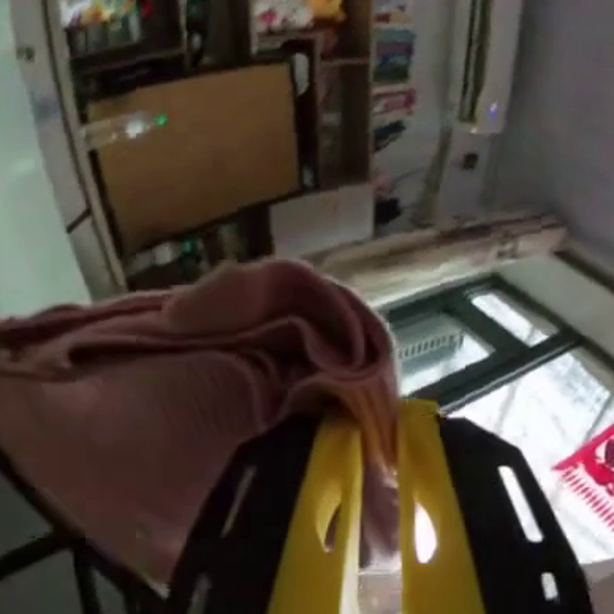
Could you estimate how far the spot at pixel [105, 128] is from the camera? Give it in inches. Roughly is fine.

The camera is 46 inches from the spot at pixel [105, 128].

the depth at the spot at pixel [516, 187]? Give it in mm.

That's 2163 millimetres.

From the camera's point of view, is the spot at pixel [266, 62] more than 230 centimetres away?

no

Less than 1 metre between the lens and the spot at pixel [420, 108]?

no

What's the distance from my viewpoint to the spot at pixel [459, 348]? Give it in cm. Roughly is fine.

About 203 centimetres.

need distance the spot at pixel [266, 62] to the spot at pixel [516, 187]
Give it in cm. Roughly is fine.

approx 145 centimetres

